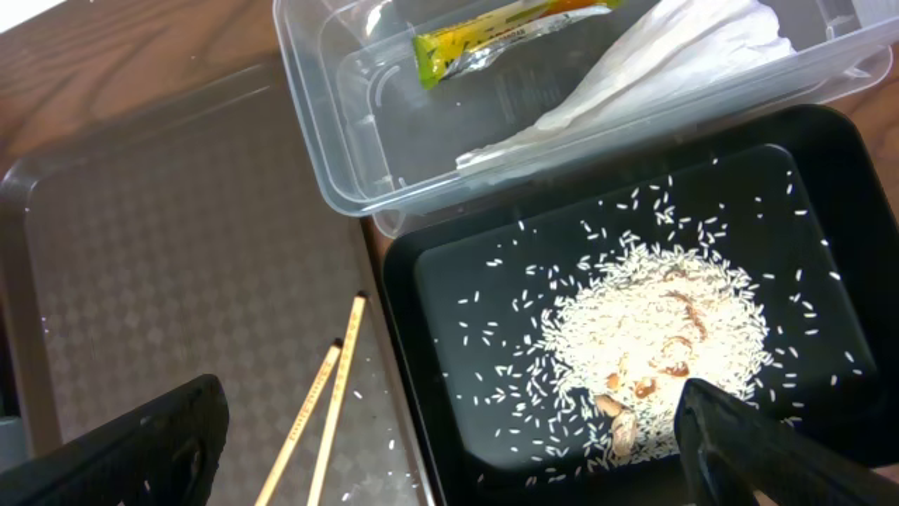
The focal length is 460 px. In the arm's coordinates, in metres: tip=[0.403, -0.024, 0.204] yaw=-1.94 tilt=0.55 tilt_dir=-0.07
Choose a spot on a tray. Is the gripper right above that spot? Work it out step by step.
Tray: at (797, 148)
Going straight down, the gripper lands at: (503, 333)
Gap right in the picture ≈ 0.177 m
Gap up in the picture ≈ 0.113 m
Picture right, in the arm's axes = (cos(yaw), sin(yaw)) = (cos(-1.94), sin(-1.94)) = (-0.361, -0.933)
Picture up, in the arm's axes = (-sin(yaw), cos(yaw)) = (0.933, -0.361)
Move = gap right × picture right + gap up × picture up = 0.177 × (-0.361, -0.933) + 0.113 × (0.933, -0.361) = (0.042, -0.206) m
Goal = tip + move = (0.403, -0.024) + (0.042, -0.206) = (0.445, -0.230) m
Length of the move = √(0.042² + (-0.206)²) = 0.210 m
Lined up (within 0.02 m)? 0.210 ≥ 0.02, so no
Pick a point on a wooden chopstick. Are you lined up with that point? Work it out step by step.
Wooden chopstick: at (319, 381)
Going straight down, the gripper lands at: (503, 333)
Gap right in the picture ≈ -0.129 m
Gap up in the picture ≈ -0.037 m
Picture right, in the arm's axes = (cos(yaw), sin(yaw)) = (cos(-1.94), sin(-1.94)) = (-0.361, -0.933)
Picture up, in the arm's axes = (-sin(yaw), cos(yaw)) = (0.933, -0.361)
Move = gap right × picture right + gap up × picture up = -0.129 × (-0.361, -0.933) + (-0.037) × (0.933, -0.361) = (0.012, 0.134) m
Goal = tip + move = (0.403, -0.024) + (0.012, 0.134) = (0.415, 0.110) m
Length of the move = √(0.012² + 0.134²) = 0.135 m
Lined up (within 0.02 m)? 0.135 ≥ 0.02, so no
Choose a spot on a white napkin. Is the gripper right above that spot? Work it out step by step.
White napkin: at (697, 41)
Going straight down, the gripper lands at: (503, 333)
Gap right in the picture ≈ 0.120 m
Gap up in the picture ≈ 0.178 m
Picture right, in the arm's axes = (cos(yaw), sin(yaw)) = (cos(-1.94), sin(-1.94)) = (-0.361, -0.933)
Picture up, in the arm's axes = (-sin(yaw), cos(yaw)) = (0.933, -0.361)
Move = gap right × picture right + gap up × picture up = 0.120 × (-0.361, -0.933) + 0.178 × (0.933, -0.361) = (0.123, -0.176) m
Goal = tip + move = (0.403, -0.024) + (0.123, -0.176) = (0.526, -0.200) m
Length of the move = √(0.123² + (-0.176)²) = 0.215 m
Lined up (within 0.02 m)? 0.215 ≥ 0.02, so no
